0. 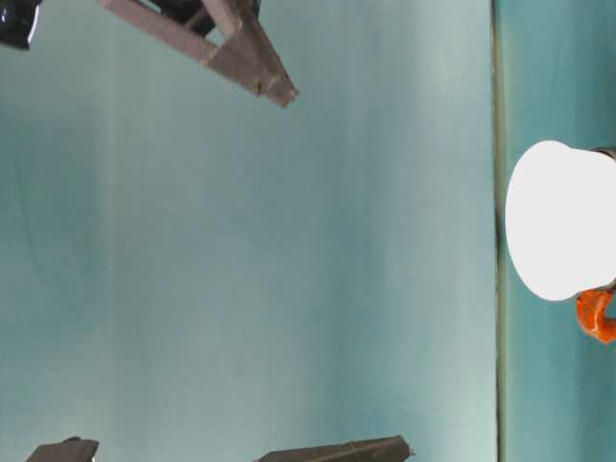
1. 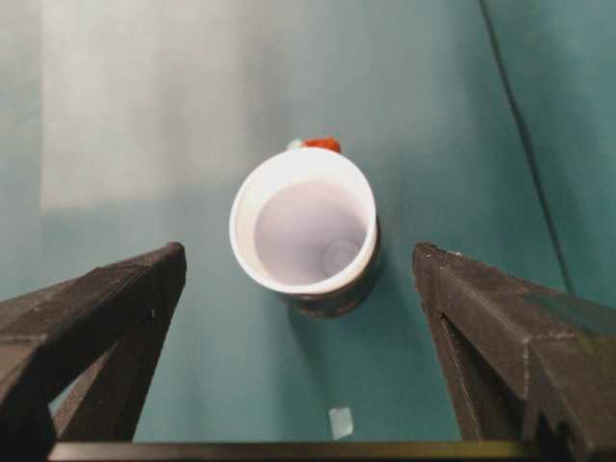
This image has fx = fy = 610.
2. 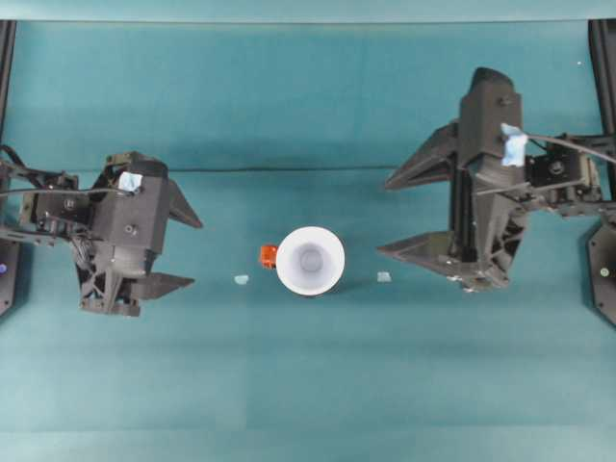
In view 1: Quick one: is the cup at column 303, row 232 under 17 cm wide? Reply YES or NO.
YES

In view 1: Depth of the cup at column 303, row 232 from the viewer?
36.8 cm

